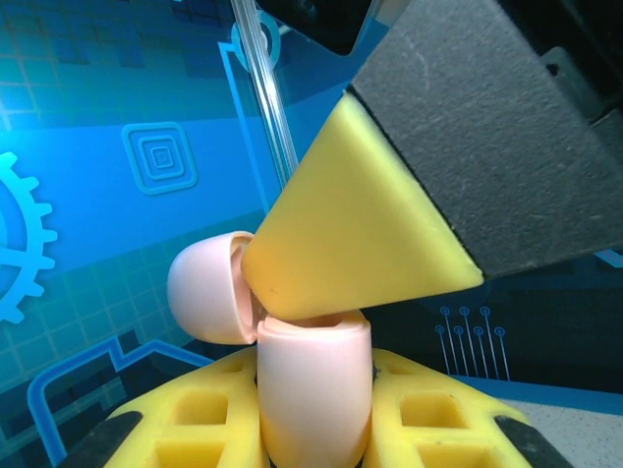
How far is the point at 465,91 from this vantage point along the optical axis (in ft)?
0.193

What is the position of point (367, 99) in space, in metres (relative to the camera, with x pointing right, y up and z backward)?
(0.008, 0.020, -0.057)

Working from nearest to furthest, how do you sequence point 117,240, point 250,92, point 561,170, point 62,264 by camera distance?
point 561,170
point 62,264
point 117,240
point 250,92

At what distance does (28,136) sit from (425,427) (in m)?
0.600

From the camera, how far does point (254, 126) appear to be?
2.650 feet

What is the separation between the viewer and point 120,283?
0.560 metres

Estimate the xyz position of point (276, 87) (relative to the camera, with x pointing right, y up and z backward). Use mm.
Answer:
(-74, 311, -811)

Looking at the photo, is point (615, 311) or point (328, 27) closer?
point (328, 27)

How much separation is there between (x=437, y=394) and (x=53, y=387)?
564 mm

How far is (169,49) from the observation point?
0.668 metres

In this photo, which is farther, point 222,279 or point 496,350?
point 496,350

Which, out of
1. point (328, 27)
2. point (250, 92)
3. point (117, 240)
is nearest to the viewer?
point (328, 27)

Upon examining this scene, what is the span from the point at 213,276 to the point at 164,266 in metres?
0.588

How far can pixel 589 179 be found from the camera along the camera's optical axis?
5.7cm

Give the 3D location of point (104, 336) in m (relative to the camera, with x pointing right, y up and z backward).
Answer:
(-0.291, -0.144, -0.535)

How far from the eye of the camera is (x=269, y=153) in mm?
832

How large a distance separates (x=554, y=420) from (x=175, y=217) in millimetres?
668

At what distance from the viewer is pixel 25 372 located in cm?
46.0

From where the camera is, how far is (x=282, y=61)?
79.1 cm

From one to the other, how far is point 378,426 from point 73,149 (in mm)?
600

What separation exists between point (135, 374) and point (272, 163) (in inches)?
19.08

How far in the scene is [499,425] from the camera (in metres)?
0.060

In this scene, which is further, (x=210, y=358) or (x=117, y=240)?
(x=210, y=358)
